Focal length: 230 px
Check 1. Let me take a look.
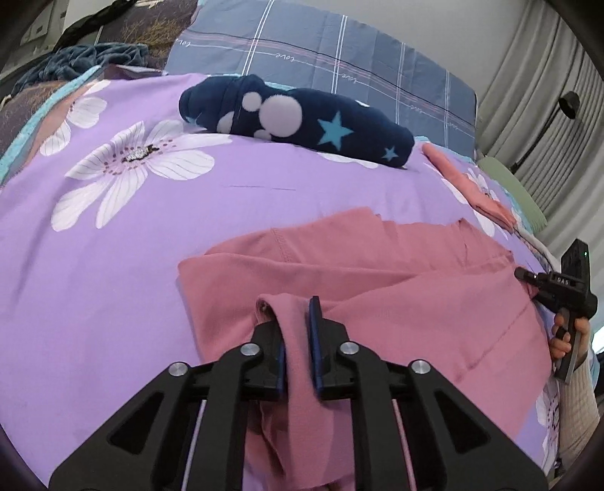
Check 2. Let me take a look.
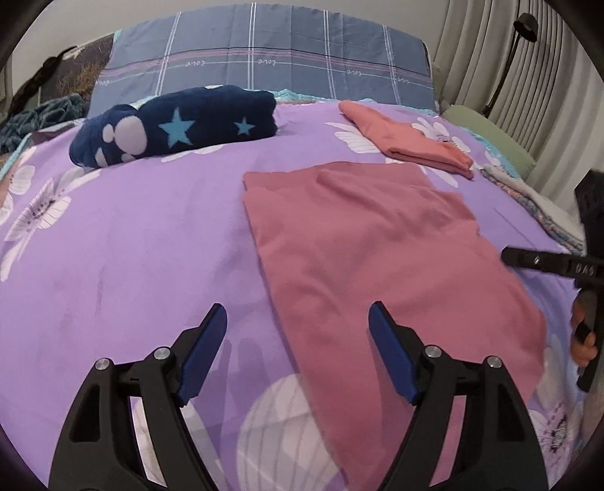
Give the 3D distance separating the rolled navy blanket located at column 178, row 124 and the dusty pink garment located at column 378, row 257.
That's roughly 11.6 inches.
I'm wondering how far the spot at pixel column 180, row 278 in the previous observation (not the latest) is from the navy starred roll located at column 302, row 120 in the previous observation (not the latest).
Best guess: 10.4 inches.
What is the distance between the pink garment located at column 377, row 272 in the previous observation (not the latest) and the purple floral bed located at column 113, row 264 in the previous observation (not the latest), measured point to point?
I get 7.4 inches.
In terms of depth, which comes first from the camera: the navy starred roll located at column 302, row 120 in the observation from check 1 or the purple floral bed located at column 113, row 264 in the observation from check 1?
I'd say the purple floral bed.
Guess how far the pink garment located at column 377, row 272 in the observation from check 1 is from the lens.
About 6.2 inches.
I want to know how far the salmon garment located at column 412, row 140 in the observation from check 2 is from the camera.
The depth is 12.9 inches.
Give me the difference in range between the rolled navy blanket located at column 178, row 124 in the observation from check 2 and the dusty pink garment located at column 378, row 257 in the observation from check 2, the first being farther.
Estimated 3.1 inches.
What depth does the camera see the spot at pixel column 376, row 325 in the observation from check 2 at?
Looks like 4.2 inches.
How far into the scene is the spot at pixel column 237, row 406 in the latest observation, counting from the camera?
3.9 inches from the camera.
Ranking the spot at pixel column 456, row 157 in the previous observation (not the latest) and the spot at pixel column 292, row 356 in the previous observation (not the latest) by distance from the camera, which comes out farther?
I think the spot at pixel column 456, row 157 in the previous observation (not the latest).
